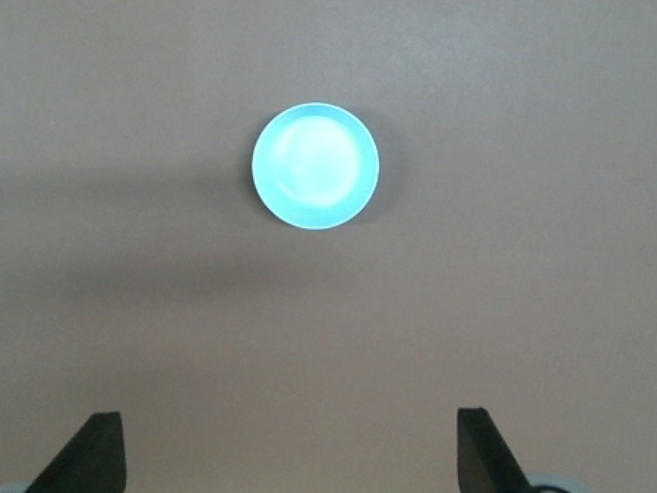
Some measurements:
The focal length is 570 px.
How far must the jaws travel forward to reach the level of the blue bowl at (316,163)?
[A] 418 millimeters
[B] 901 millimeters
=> [A] 418 millimeters
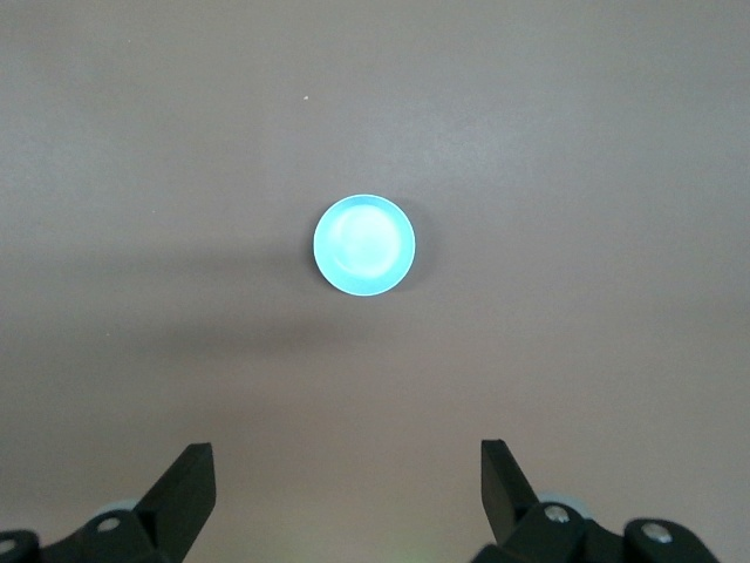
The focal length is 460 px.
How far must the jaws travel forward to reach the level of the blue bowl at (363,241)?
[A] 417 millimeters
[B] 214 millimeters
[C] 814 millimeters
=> [A] 417 millimeters
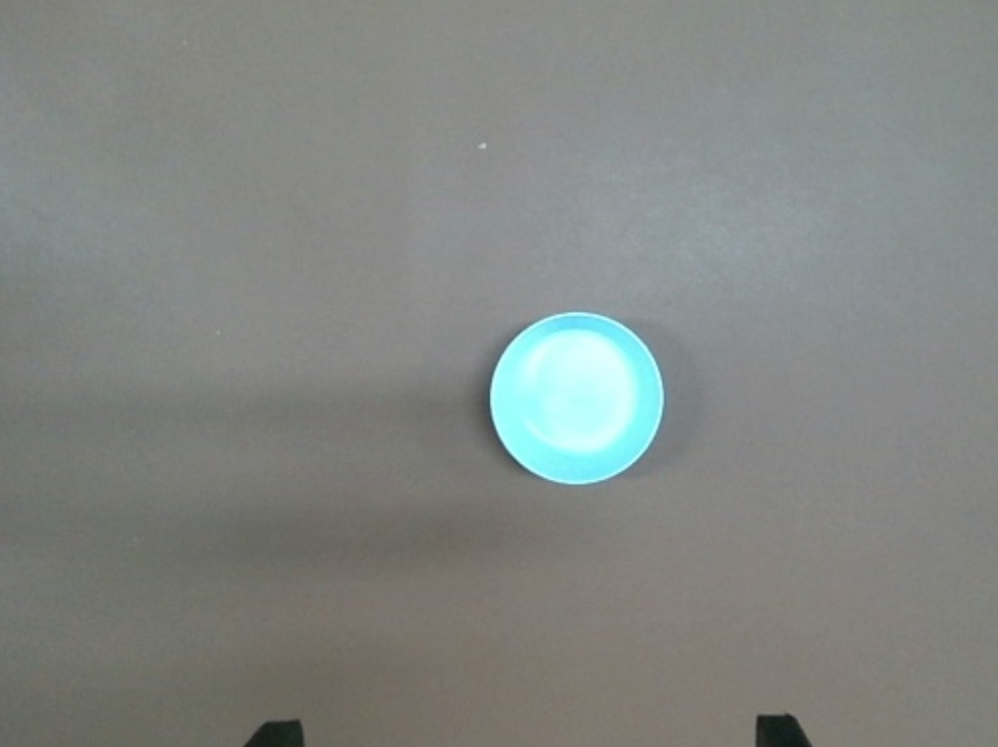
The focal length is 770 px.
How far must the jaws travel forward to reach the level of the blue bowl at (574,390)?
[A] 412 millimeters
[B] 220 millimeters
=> [A] 412 millimeters
